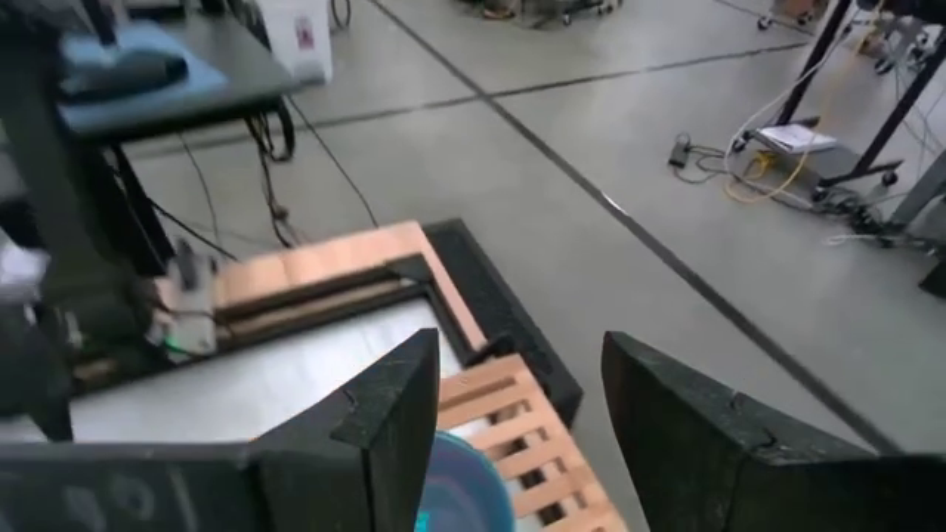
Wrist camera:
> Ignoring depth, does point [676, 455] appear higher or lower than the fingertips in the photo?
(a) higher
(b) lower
b
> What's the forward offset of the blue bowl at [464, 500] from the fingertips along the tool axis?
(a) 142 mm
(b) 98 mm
a
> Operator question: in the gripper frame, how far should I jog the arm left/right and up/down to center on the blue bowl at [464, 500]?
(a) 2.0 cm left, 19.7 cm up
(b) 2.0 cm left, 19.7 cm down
b
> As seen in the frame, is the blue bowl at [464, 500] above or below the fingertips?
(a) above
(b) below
b
